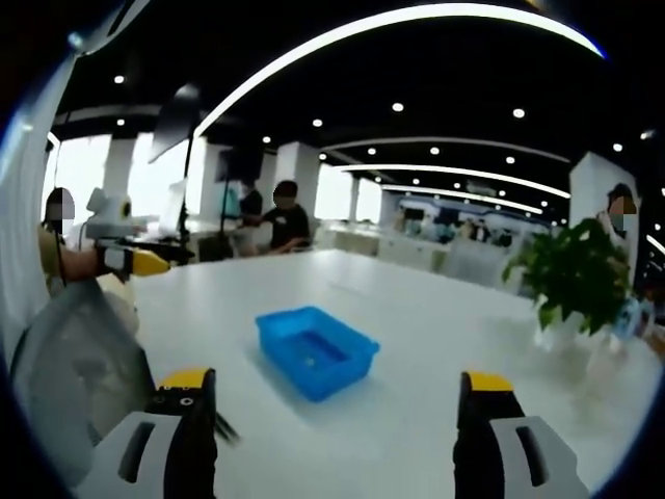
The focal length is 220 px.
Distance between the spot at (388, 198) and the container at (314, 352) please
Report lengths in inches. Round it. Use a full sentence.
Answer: The spot at (388, 198) and the container at (314, 352) are 226 in apart.
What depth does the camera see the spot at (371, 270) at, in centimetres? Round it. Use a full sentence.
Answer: The spot at (371, 270) lies at roughly 100 cm from the camera.
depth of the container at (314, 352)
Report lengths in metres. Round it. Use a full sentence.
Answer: The distance from the camera to the container at (314, 352) is 0.35 m.
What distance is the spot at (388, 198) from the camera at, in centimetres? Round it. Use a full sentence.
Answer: Along the camera's viewing axis, the spot at (388, 198) is 556 cm out.
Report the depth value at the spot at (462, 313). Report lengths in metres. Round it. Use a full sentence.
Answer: The range from the camera to the spot at (462, 313) is 0.59 m.
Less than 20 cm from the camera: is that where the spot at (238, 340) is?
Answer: No.
